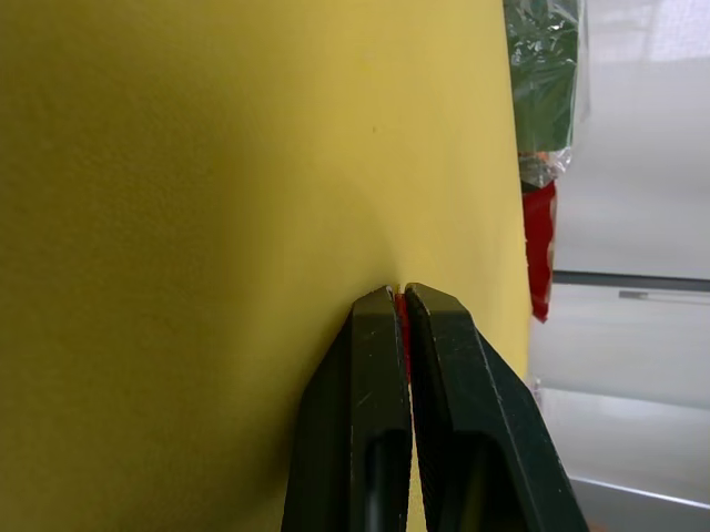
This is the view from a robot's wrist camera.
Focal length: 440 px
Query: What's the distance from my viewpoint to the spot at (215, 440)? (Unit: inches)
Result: 2.4
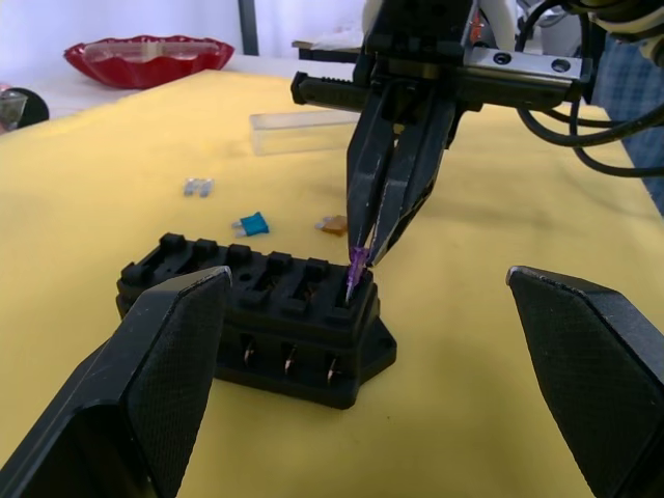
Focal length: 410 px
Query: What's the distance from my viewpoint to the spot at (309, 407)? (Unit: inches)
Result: 5.5
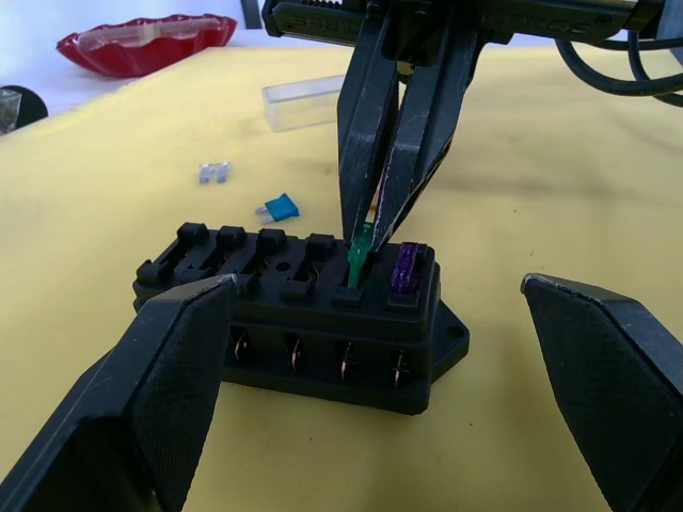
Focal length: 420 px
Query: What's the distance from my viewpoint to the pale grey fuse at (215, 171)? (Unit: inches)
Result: 10.2
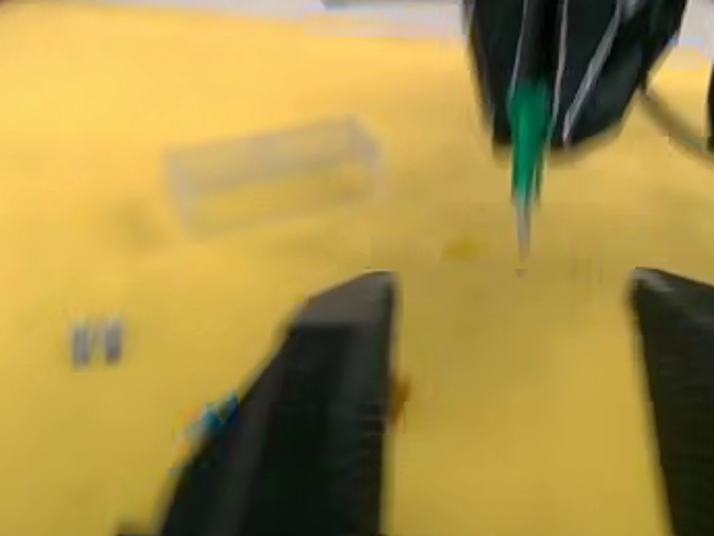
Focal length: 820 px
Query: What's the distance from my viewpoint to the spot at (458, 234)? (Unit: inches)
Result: 13.8
